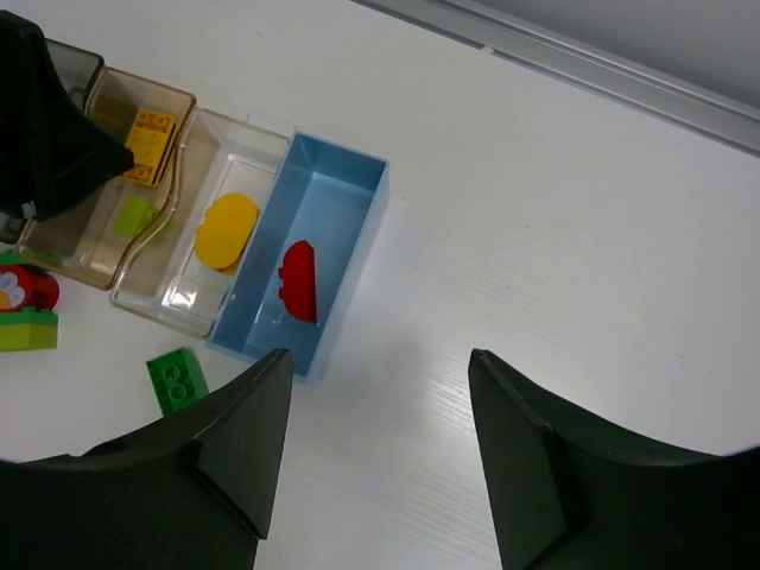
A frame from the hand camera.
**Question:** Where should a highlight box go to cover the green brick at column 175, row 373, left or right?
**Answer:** Left.

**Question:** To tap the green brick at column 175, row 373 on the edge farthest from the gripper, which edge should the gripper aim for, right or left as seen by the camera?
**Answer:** Left.

